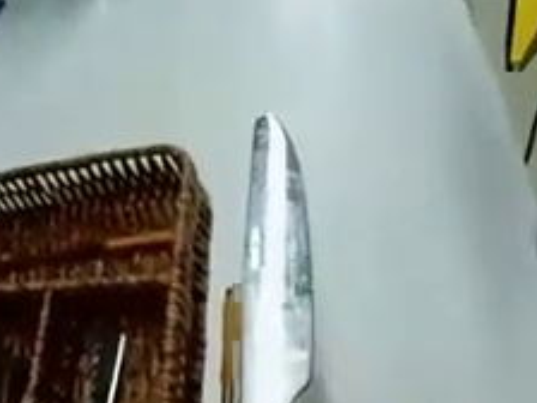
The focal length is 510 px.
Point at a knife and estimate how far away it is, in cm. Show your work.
Position in the image: (276, 255)
Opposite edges: (240, 382), (307, 385)
Size in the image = √((307 − 240)² + (385 − 382)²) = 67 px
Actual size ≈ 1.7 cm
Distance from the camera = focal length × actual size / size in the image = 510 × 1.7 / 67 = 12.9 cm
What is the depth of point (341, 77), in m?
0.402
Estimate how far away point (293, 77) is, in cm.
41.0
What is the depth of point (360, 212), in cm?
33.6
